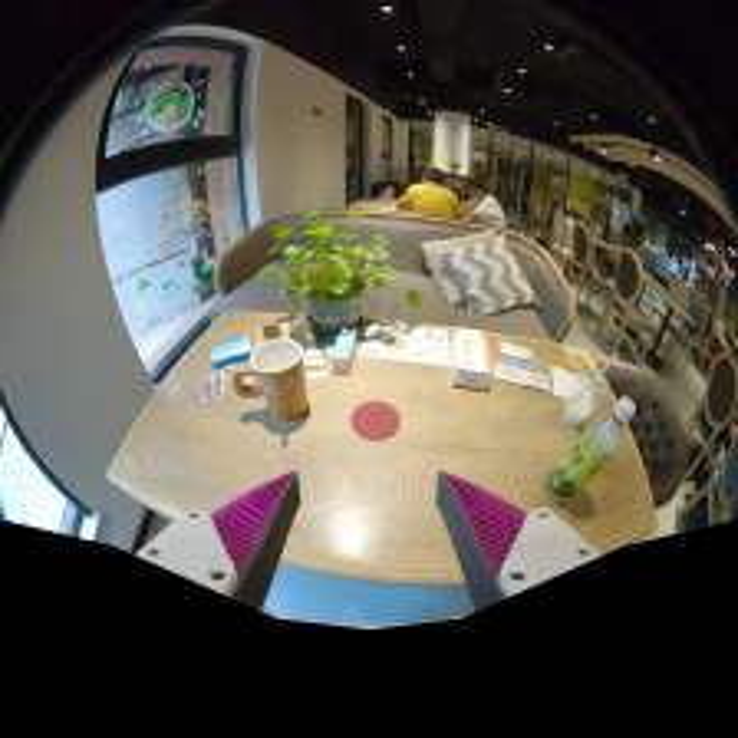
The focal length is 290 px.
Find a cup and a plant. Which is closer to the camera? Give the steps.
Cup: at (275, 373), depth ≈ 42.1 cm
Plant: at (334, 265), depth ≈ 59.0 cm
Comparison: 42.1 < 59.0
Closer to the camera: cup
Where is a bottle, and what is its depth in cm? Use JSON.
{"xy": [601, 443], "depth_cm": 29.3}
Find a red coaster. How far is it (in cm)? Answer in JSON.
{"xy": [373, 420], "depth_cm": 52.3}
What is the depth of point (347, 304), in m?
0.643
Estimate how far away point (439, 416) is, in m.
0.532
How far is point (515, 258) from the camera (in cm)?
134.9
